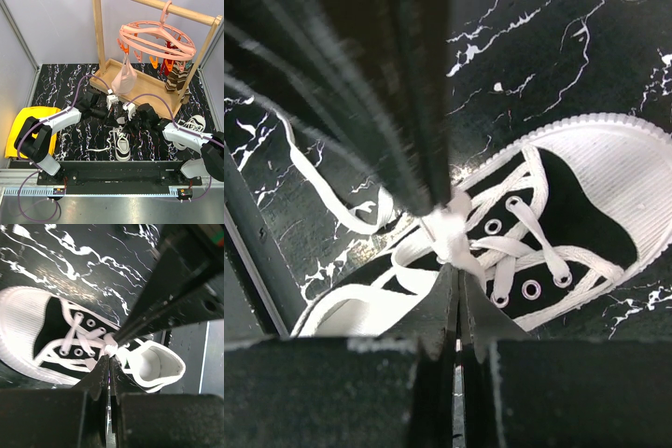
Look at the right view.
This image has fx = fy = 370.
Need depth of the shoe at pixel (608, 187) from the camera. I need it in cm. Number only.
16.7
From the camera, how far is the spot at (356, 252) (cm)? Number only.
25.6
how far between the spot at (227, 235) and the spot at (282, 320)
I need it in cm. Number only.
8.4
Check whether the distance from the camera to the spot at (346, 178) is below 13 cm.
no
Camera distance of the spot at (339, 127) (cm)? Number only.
10.7
